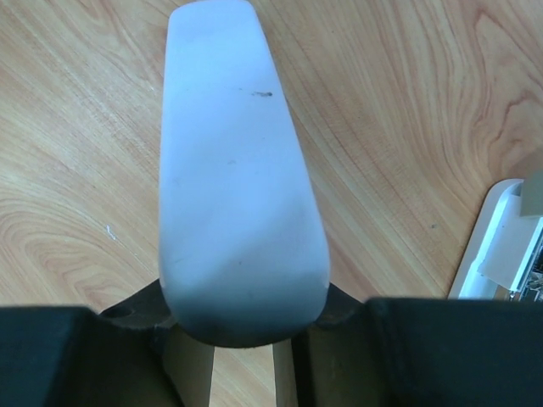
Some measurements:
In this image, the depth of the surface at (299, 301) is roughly 6 centimetres.
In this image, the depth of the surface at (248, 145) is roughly 8 centimetres.
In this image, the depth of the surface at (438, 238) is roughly 17 centimetres.
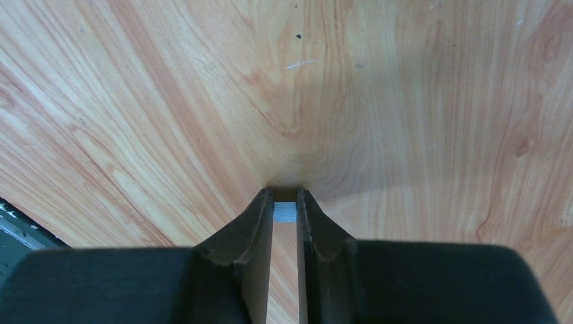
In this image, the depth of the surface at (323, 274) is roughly 4 centimetres.
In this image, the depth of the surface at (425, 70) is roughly 11 centimetres.
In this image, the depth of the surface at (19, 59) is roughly 11 centimetres.
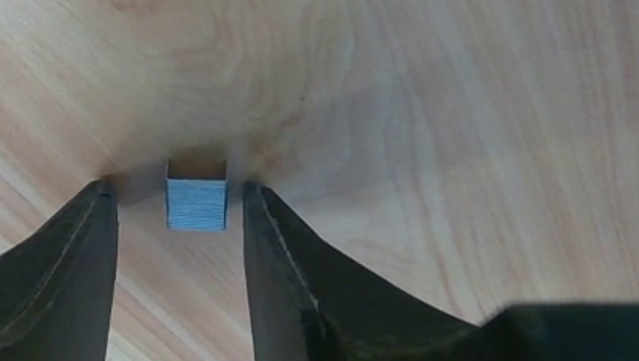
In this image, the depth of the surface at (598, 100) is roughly 14 centimetres.
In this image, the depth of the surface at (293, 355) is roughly 9 centimetres.
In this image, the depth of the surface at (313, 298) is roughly 9 centimetres.
